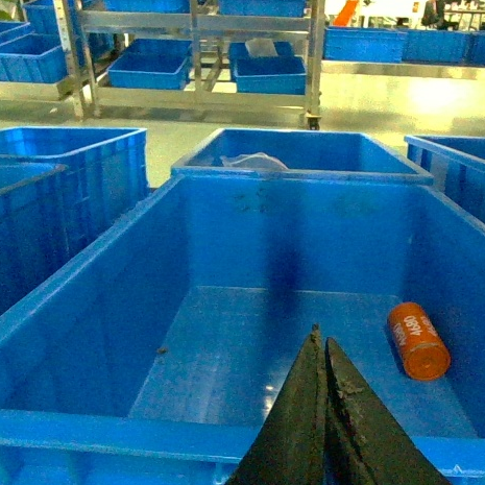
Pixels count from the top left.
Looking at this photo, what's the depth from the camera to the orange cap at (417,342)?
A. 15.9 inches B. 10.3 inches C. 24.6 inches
A. 15.9 inches
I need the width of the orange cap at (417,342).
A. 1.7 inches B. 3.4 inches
A. 1.7 inches
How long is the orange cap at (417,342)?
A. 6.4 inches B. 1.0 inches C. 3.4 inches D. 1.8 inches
C. 3.4 inches
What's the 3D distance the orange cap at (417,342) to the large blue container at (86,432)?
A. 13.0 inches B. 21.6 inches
A. 13.0 inches
